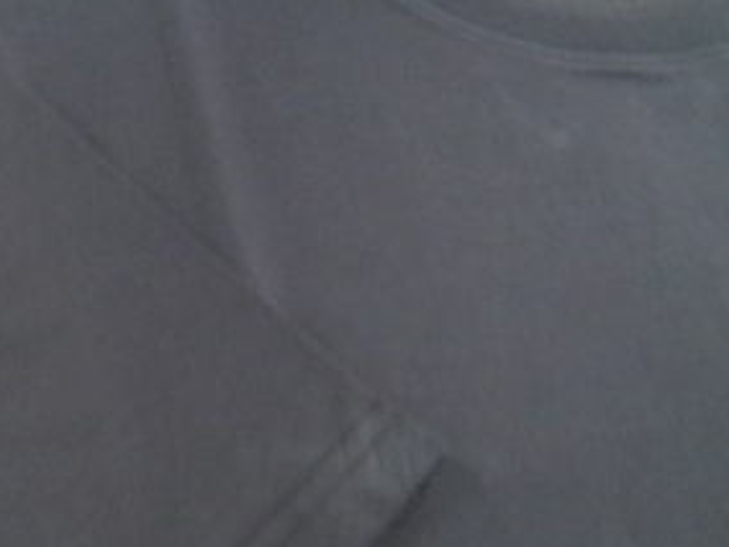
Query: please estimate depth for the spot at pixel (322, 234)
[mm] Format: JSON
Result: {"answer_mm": 336}
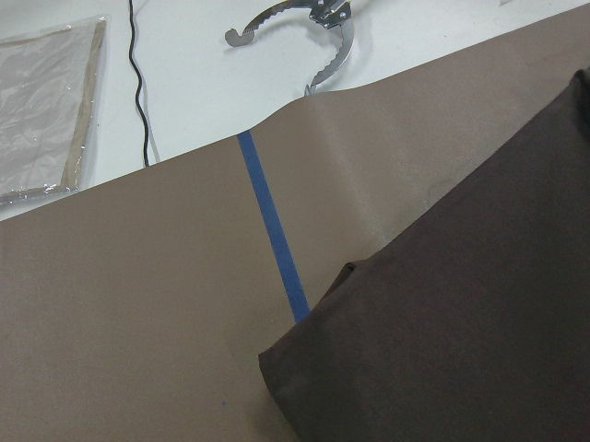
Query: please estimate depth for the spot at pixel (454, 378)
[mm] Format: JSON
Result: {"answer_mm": 212}
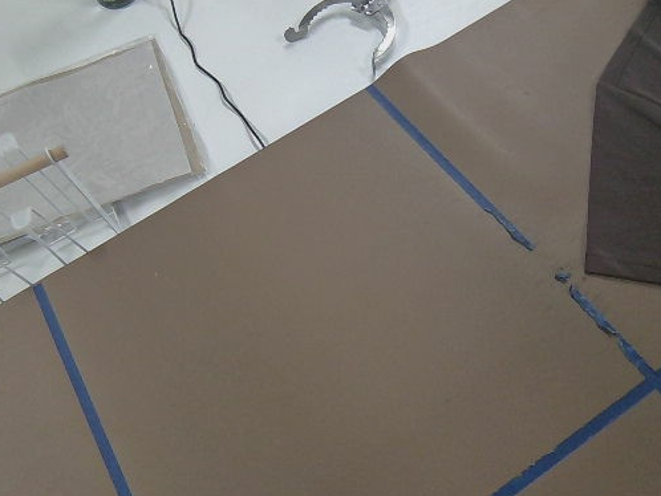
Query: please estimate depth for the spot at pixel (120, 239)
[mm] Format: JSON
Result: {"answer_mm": 623}
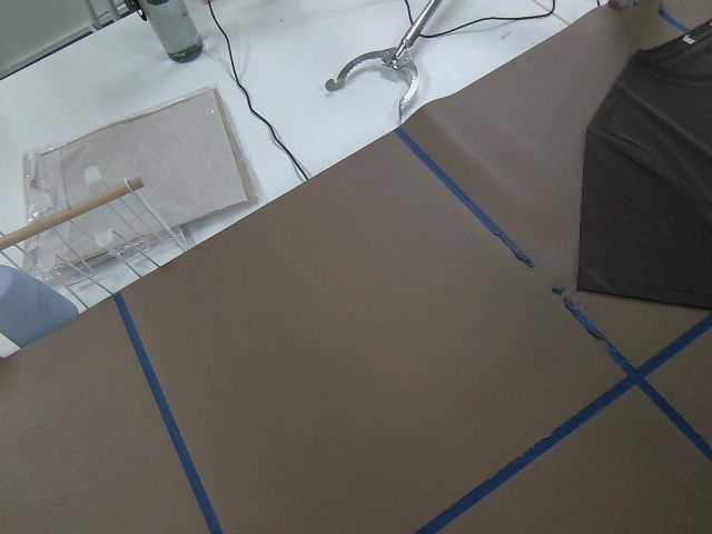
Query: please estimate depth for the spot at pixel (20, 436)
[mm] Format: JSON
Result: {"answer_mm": 544}
